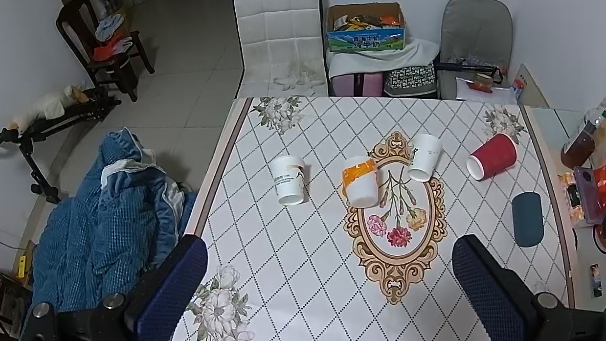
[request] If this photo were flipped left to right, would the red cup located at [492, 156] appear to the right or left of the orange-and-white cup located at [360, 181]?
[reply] left
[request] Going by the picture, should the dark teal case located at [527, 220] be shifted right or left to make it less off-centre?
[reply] left
